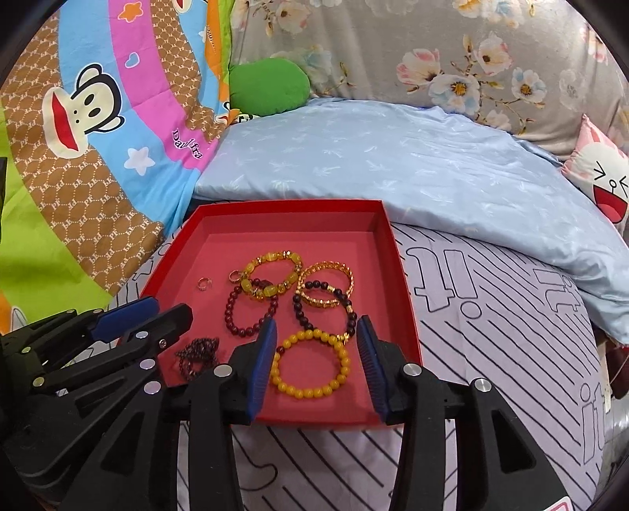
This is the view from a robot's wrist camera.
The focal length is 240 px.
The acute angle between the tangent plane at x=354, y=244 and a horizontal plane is 1 deg.
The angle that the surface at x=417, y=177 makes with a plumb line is 89 deg.
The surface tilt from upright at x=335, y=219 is 2 deg.
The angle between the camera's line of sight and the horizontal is 43 deg.
